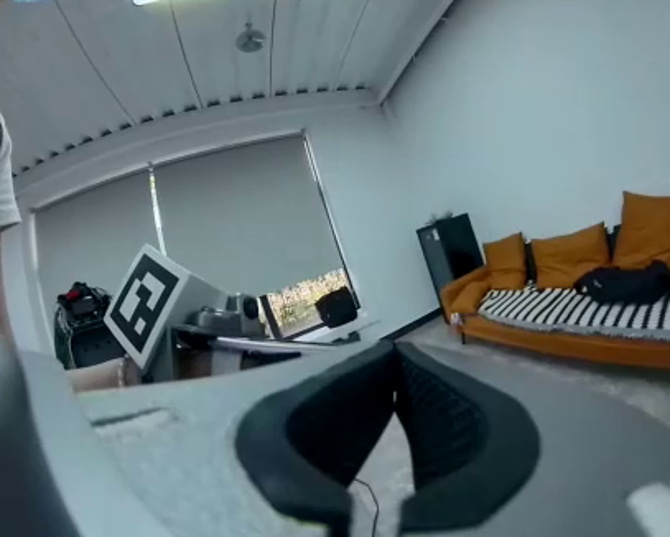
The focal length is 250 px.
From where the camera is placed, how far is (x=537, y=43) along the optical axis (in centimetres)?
80.5

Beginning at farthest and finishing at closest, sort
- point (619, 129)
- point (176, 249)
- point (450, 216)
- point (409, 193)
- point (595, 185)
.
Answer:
point (409, 193) > point (176, 249) > point (450, 216) > point (595, 185) > point (619, 129)

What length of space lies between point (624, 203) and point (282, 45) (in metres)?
2.75

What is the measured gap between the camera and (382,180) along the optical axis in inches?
101.75

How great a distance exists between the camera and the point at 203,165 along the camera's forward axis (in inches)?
94.85

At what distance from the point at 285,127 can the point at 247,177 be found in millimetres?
662

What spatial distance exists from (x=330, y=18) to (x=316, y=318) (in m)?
2.77

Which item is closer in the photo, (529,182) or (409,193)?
(529,182)

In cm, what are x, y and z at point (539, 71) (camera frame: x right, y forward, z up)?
(124.2, 89.9, 122.2)

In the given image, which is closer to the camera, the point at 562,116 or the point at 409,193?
the point at 562,116

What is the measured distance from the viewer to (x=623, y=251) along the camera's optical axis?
0.76 meters

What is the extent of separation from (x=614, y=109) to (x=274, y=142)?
2961mm

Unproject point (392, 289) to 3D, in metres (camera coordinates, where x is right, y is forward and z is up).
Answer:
(0.593, 2.574, -0.226)

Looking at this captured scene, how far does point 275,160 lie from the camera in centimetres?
254.2

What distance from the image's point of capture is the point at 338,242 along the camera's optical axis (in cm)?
258.9

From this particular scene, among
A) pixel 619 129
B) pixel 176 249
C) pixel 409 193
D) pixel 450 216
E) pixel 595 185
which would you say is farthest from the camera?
pixel 409 193

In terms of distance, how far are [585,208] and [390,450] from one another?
1851mm

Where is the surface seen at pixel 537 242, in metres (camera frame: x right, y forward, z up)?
(1.360, 1.326, 0.124)

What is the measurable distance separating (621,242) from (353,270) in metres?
2.19

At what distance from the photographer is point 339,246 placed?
2.56 meters

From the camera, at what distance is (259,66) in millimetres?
1821

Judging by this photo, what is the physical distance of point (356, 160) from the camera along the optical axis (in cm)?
255.1

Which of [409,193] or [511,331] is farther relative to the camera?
[409,193]
